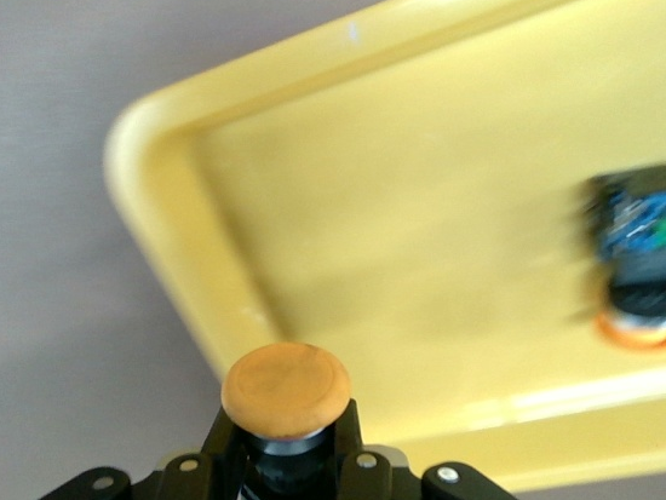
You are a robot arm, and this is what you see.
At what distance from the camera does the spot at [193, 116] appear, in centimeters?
17.6 cm from the camera.
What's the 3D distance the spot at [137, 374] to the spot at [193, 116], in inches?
Just about 6.9 in.
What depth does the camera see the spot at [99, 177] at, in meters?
Depth: 0.219 m.
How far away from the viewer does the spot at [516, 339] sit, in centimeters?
It's roughly 25.2 cm from the lens.
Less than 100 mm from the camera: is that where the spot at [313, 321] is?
No.
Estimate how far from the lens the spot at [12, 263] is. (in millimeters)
Close to 245 mm.
